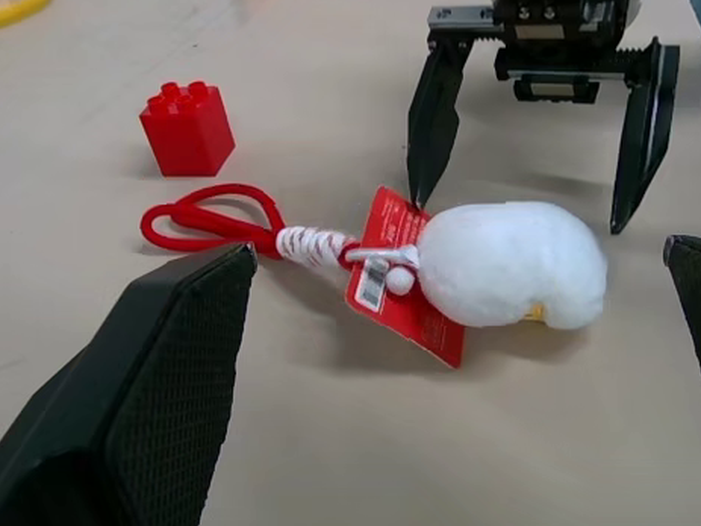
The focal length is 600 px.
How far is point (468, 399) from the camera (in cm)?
19.7
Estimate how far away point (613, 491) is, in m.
0.167
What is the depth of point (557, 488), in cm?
17.0
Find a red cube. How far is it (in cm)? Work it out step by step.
Location: (185, 126)
Edges: (172, 82), (201, 177)
Size in pixels = √((201 − 172)² + (177 − 82)²) = 99 px
Actual size ≈ 4.9 cm
Depth = focal length × actual size / size in pixels = 600 × 4.9 / 99 = 29.7 cm
